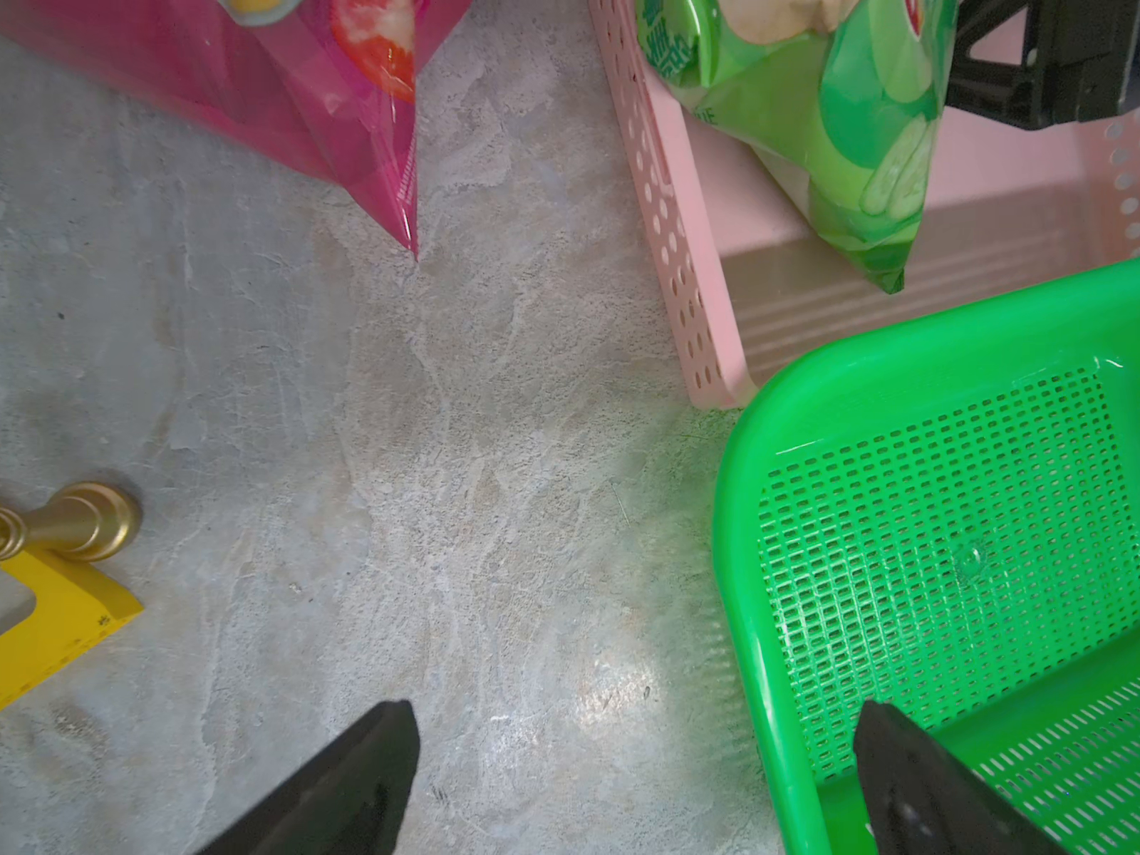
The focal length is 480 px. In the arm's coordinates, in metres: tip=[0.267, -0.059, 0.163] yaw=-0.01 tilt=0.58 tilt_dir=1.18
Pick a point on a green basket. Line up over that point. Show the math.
Green basket: at (936, 348)
Where the gripper would land: (572, 568)
Error right in the picture ≈ 0.124 m
Error up in the picture ≈ 0.086 m
Picture right, in the arm's axes = (cos(yaw), sin(yaw)) = (cos(-0.01), sin(-0.01)) = (1.000, -0.010)
Picture up, in the arm's axes = (-sin(yaw), cos(yaw)) = (0.010, 1.000)
Move = error right * picture right + error up * picture up = 0.124 * (1.000, -0.010) + 0.086 * (0.010, 1.000) = (0.125, 0.085) m
New position = tip + move = (0.267, -0.059) + (0.125, 0.085) = (0.392, 0.026) m
Distance to move = sqrt(0.125^2 + 0.085^2) = 0.151 m
Lined up before moving (within 0.02 m)? 0.151 >= 0.02, so no
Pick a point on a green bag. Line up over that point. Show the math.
Green bag: at (847, 134)
Where the gripper would land: (572, 568)
Error right in the picture ≈ 0.089 m
Error up in the picture ≈ 0.159 m
Picture right, in the arm's axes = (cos(yaw), sin(yaw)) = (cos(-0.01), sin(-0.01)) = (1.000, -0.010)
Picture up, in the arm's axes = (-sin(yaw), cos(yaw)) = (0.010, 1.000)
Move = error right * picture right + error up * picture up = 0.089 * (1.000, -0.010) + 0.159 * (0.010, 1.000) = (0.091, 0.158) m
New position = tip + move = (0.267, -0.059) + (0.091, 0.158) = (0.358, 0.099) m
Distance to move = sqrt(0.091^2 + 0.158^2) = 0.182 m
Lined up before moving (within 0.02 m)? 0.182 >= 0.02, so no
